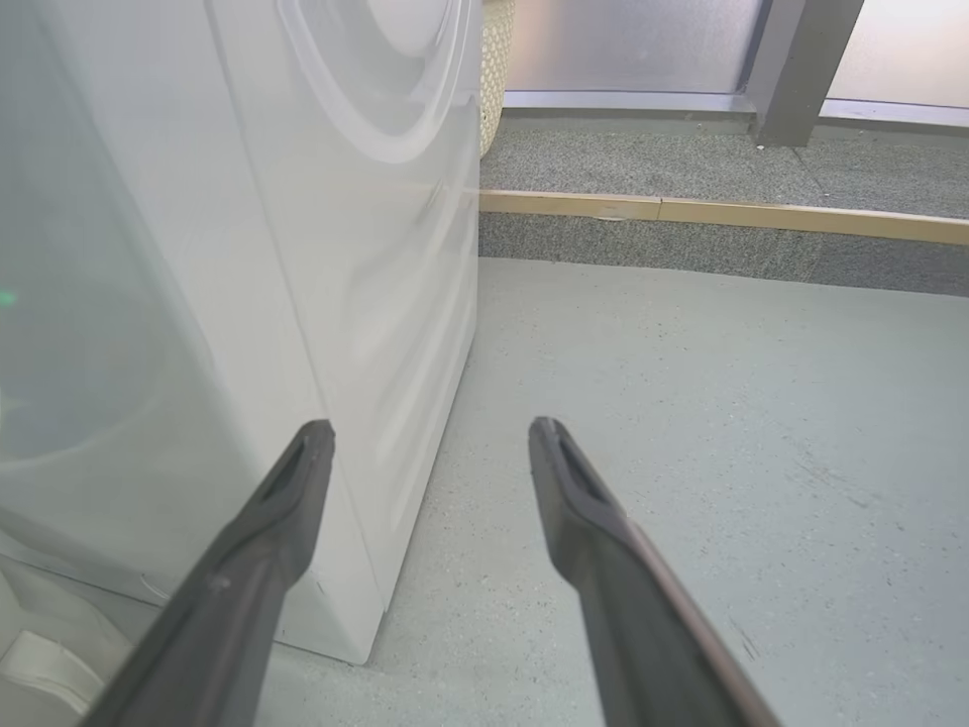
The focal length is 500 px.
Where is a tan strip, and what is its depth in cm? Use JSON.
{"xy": [892, 225], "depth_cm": 65.7}
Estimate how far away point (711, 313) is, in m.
0.708
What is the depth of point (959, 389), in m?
0.574
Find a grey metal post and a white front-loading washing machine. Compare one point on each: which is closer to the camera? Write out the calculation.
Grey metal post: at (789, 79), depth: about 75.4 cm
White front-loading washing machine: at (134, 195), depth: about 11.7 cm
Depths: 11.7 < 75.4
Closer: white front-loading washing machine
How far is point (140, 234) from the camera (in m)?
0.123
